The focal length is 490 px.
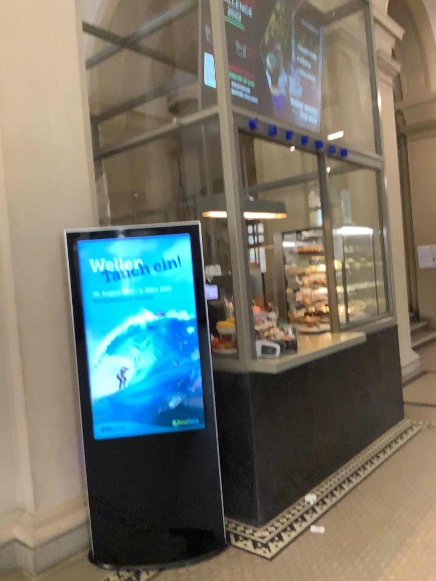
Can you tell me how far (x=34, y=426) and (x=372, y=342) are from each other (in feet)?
9.36

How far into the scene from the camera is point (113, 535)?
2.66 meters

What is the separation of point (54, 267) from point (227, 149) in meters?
1.22

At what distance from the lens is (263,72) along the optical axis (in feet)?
13.0

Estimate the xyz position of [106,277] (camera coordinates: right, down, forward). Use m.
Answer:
(-0.63, -0.07, 2.73)

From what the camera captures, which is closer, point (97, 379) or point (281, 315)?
point (97, 379)

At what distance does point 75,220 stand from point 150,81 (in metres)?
1.48

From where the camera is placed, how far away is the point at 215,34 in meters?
2.83

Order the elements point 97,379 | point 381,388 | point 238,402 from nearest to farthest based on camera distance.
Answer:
point 97,379
point 238,402
point 381,388

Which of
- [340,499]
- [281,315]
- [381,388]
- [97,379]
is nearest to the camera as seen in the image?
[97,379]

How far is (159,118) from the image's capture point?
380 cm

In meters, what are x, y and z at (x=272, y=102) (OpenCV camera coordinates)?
(0.44, -1.55, 4.04)

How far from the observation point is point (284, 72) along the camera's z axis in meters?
4.26

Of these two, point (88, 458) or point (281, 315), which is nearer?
point (88, 458)

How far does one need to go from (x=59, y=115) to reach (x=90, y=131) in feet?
0.80

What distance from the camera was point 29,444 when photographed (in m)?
2.69

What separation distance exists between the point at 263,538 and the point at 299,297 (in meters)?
1.87

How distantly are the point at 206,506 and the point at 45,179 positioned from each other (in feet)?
6.84

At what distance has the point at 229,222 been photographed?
2893mm

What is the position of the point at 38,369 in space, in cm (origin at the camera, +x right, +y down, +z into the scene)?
(-102, 46, 276)

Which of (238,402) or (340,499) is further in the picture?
(340,499)

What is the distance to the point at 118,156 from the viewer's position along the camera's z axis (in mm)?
3900

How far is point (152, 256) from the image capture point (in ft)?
8.98
